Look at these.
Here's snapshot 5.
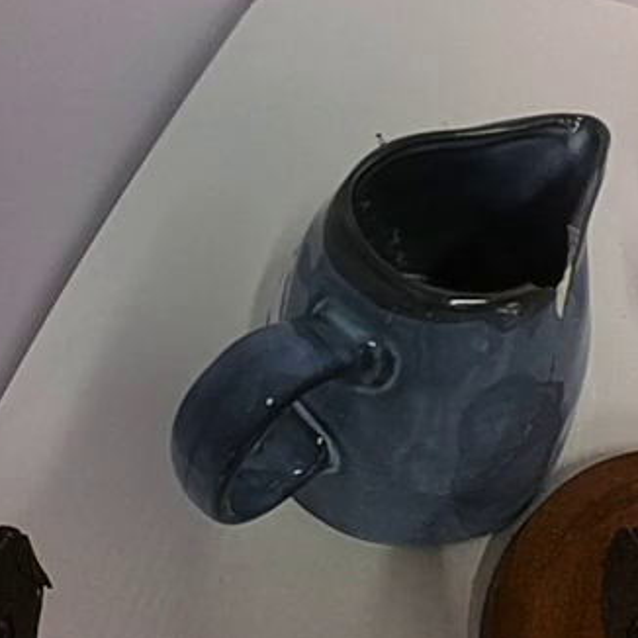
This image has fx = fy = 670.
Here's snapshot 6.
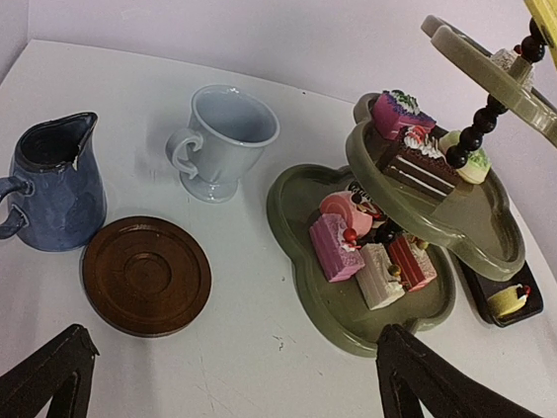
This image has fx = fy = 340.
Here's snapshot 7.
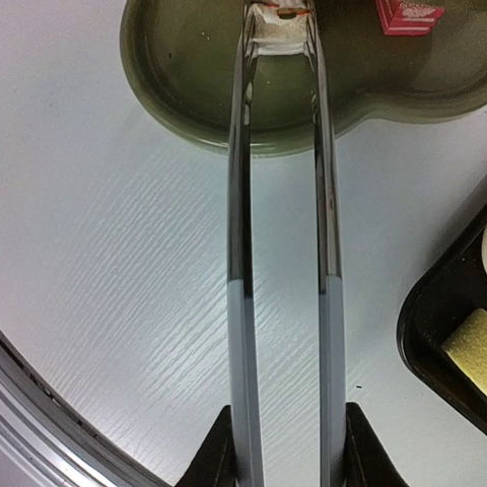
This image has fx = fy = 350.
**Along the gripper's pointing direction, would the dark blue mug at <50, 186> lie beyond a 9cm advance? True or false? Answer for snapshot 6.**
true

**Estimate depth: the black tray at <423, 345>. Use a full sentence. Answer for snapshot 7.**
From the lens, the black tray at <423, 345> is about 19.5cm away.

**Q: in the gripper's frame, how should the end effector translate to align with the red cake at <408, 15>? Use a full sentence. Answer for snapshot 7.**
In the wrist camera view, aligning the jaws with the red cake at <408, 15> takes a move of 6.0cm right and 12.8cm up.

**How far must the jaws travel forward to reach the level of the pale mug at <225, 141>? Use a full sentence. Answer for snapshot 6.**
Only counting the approach direction, the pale mug at <225, 141> is forward of the fingertip plane by 20.5cm.

